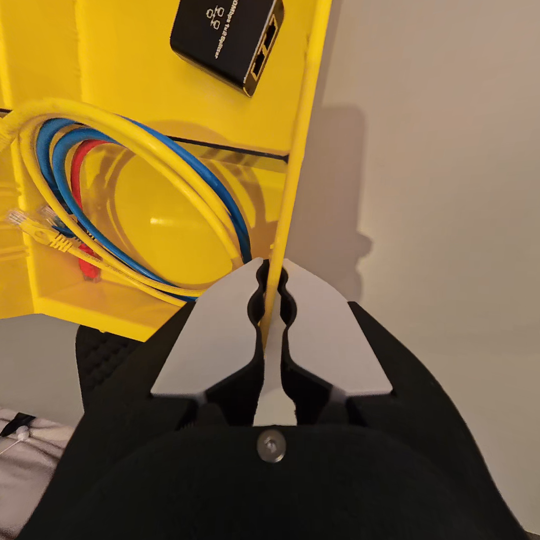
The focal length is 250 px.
- the surface at (x=35, y=316) z distance from camera: 29 cm
- the surface at (x=285, y=159) z distance from camera: 17 cm
- the surface at (x=502, y=164) z distance from camera: 16 cm
- the surface at (x=487, y=91) z distance from camera: 15 cm
- the surface at (x=147, y=303) z distance from camera: 23 cm
- the surface at (x=104, y=340) z distance from camera: 25 cm
- the surface at (x=297, y=320) camera depth: 9 cm
